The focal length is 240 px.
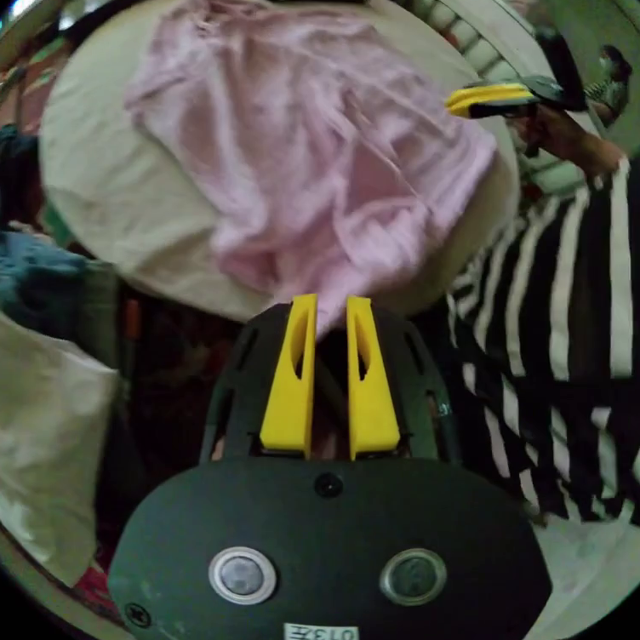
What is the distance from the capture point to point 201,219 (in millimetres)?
227

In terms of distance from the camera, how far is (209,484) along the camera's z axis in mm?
48

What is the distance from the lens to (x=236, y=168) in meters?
0.229

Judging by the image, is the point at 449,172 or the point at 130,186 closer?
the point at 130,186

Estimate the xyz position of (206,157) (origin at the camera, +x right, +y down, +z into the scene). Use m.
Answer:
(-0.135, -0.182, 0.219)

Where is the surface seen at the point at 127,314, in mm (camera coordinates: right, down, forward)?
(-224, -1, 227)

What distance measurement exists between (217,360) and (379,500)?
0.963ft

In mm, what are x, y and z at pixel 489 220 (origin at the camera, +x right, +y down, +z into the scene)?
(320, -183, 355)

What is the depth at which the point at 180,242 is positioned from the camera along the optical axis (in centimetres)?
22.2

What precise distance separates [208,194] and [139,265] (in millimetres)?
109

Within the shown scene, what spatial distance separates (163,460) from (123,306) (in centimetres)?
22.4

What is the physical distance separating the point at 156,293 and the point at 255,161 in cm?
18.4

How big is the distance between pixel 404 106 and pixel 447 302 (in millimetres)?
323

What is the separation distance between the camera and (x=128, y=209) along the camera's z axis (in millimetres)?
201

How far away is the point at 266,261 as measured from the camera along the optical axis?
9.77 inches

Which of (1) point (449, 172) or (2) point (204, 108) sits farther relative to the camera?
(1) point (449, 172)

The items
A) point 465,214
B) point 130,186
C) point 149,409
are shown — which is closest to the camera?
point 130,186

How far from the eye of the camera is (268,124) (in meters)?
0.229

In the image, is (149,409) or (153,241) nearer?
(153,241)

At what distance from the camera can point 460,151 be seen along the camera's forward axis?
1.080 ft

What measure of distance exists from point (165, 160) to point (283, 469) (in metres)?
0.318

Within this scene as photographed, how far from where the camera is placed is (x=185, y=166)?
0.213 meters

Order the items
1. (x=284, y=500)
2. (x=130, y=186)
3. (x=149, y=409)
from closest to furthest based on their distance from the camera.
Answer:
(x=284, y=500)
(x=130, y=186)
(x=149, y=409)
